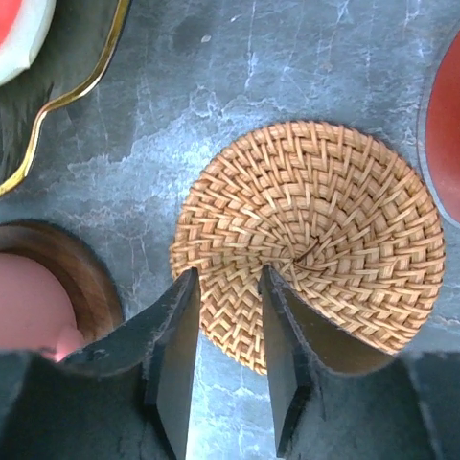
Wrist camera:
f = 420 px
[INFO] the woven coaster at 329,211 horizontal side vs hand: right
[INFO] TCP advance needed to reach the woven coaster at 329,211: 0.6 in
